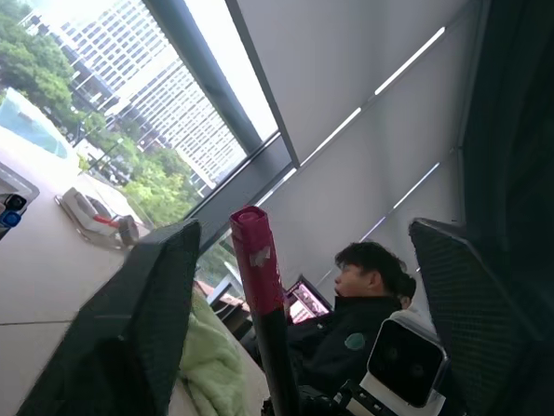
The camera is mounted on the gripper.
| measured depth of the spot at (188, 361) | 432mm |
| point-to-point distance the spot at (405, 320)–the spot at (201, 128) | 1556mm |
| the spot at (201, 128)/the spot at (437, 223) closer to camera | the spot at (437, 223) |
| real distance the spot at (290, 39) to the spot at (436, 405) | 1079mm |
